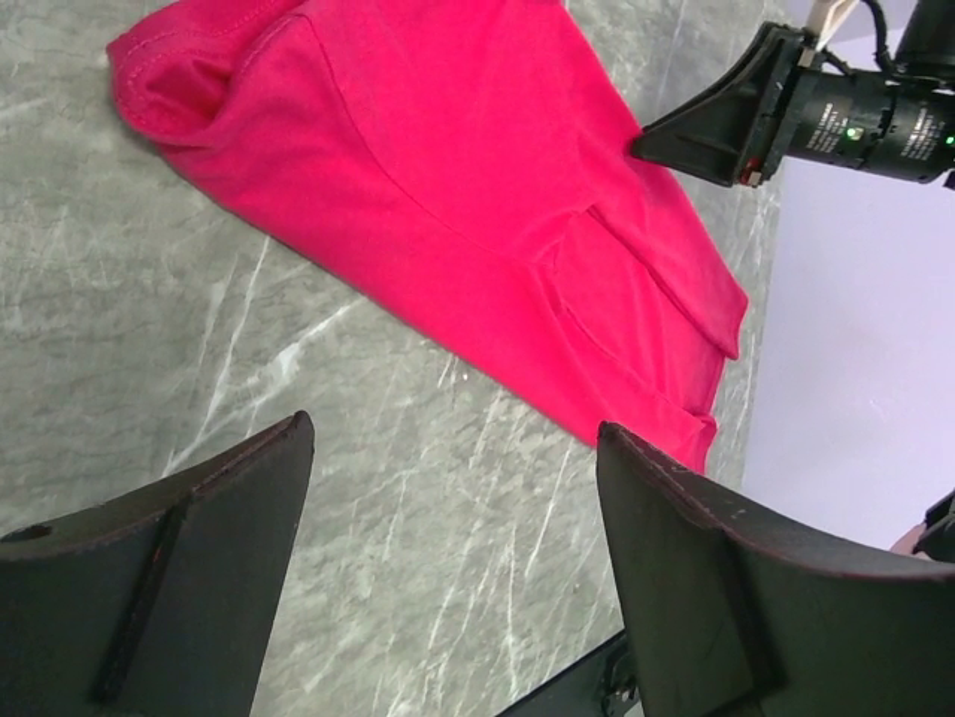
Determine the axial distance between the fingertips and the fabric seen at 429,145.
~196 mm.

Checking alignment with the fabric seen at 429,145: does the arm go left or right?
Left.

